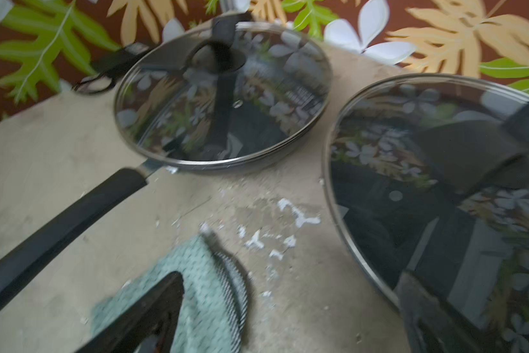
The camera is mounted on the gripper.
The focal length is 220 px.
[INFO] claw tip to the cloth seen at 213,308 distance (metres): 0.18
